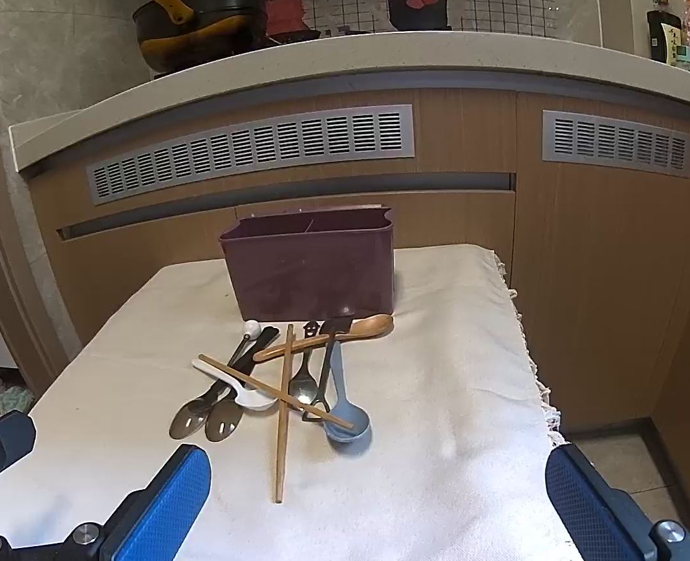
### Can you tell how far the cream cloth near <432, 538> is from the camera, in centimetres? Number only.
19.1

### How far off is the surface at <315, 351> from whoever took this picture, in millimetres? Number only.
385

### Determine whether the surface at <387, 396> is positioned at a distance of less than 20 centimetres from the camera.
No.

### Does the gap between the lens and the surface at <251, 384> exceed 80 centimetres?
No.

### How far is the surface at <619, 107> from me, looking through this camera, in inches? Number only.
18.1

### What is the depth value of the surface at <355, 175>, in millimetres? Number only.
578

